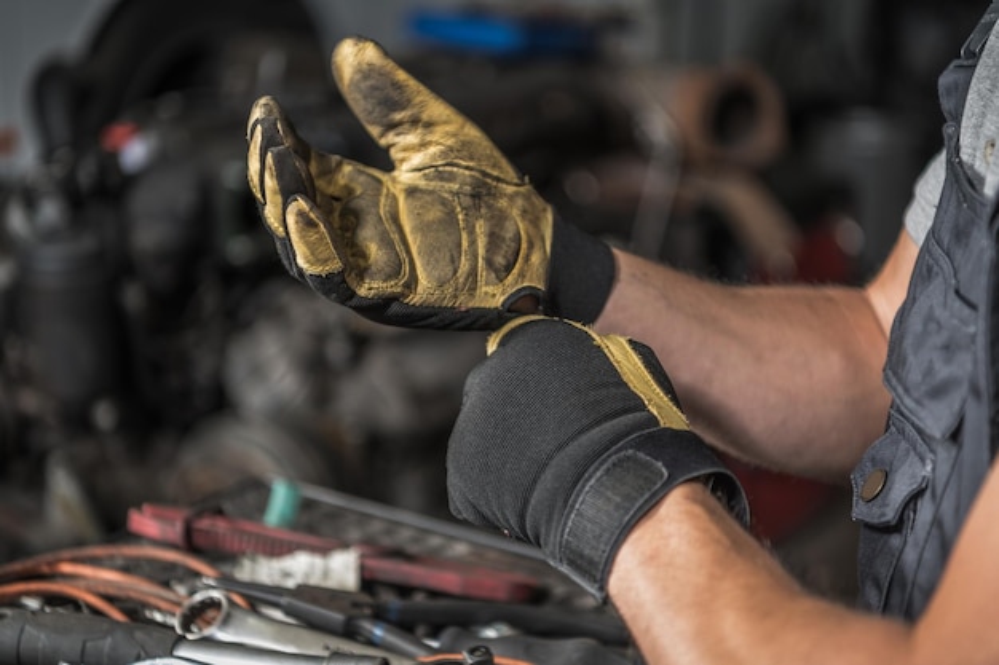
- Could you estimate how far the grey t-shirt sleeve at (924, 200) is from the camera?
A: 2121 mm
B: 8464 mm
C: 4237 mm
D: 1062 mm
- D: 1062 mm
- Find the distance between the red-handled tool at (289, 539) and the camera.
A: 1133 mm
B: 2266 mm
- A: 1133 mm
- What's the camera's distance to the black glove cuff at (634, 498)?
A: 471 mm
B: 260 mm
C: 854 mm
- C: 854 mm
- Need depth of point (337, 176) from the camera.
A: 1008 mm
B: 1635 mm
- A: 1008 mm
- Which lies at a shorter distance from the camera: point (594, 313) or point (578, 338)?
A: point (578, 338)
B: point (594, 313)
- A: point (578, 338)
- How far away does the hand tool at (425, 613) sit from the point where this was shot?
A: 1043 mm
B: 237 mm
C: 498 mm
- A: 1043 mm
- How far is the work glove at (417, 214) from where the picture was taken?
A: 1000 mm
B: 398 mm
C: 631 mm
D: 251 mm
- A: 1000 mm
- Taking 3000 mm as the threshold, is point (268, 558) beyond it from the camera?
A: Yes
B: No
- B: No
